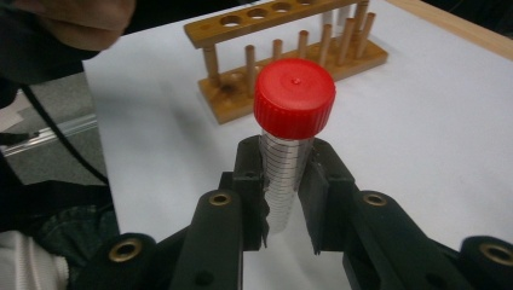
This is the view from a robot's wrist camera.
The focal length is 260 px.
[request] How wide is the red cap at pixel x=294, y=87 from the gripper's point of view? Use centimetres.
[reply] ~1.9 centimetres
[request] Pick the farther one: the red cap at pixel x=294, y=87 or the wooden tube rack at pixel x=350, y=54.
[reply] the wooden tube rack
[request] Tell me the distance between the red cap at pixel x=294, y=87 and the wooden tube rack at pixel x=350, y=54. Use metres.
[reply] ~0.309 metres
